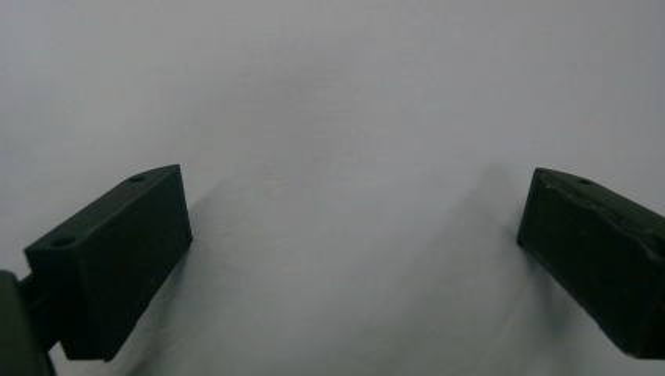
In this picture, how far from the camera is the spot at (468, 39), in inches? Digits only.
5.0

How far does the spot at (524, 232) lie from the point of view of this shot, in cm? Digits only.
9.3

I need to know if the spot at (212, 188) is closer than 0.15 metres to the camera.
yes

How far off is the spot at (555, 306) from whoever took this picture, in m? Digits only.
0.092

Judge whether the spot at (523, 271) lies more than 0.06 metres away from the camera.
yes

